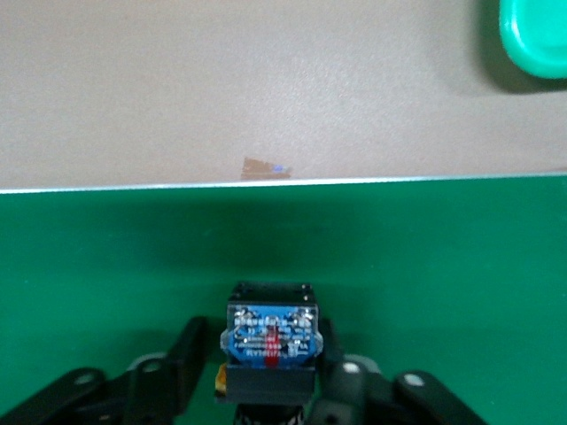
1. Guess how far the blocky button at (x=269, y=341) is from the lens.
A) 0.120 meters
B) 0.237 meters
A
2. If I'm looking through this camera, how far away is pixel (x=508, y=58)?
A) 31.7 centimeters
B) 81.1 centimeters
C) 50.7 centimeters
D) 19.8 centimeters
D
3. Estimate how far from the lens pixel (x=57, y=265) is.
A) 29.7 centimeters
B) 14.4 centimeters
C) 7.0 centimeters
B
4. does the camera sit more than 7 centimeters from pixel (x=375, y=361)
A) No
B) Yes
B
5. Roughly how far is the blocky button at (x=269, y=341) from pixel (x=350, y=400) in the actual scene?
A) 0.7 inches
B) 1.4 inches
B
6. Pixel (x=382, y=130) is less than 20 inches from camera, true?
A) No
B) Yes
B
